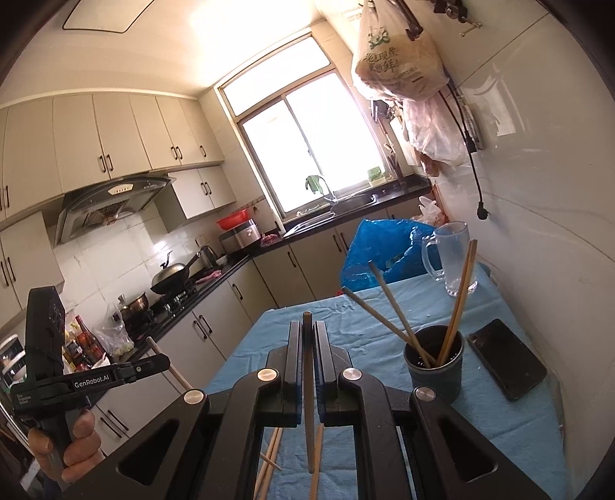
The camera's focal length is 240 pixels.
Which is closer: the spot at pixel x=331, y=255, the spot at pixel x=244, y=448? Return JSON. Answer: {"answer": "spot at pixel x=244, y=448"}
Pick the farther one: the spot at pixel x=336, y=167 or the spot at pixel x=235, y=296. Return JSON. Answer: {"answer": "spot at pixel x=336, y=167"}
Find which of the spot at pixel x=219, y=175 and the spot at pixel x=413, y=408 lies farther from the camera. Return JSON. Answer: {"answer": "spot at pixel x=219, y=175"}
Estimate, in the real 3D scene, the distance from the spot at pixel x=219, y=175 to the spot at pixel x=336, y=167. [metres] Return JSON. Answer: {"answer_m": 1.15}
I'd like the distance from the camera to the spot at pixel x=390, y=317. [metres] Return JSON. Answer: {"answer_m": 0.50}
Compute the norm of the vector from the spot at pixel x=413, y=408 to the spot at pixel x=331, y=255. [metres] Return JSON. Answer: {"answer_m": 1.61}
What's the length of the vector from the spot at pixel x=244, y=448 to the spot at pixel x=390, y=317? [metres] Return JSON. Answer: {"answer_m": 0.51}
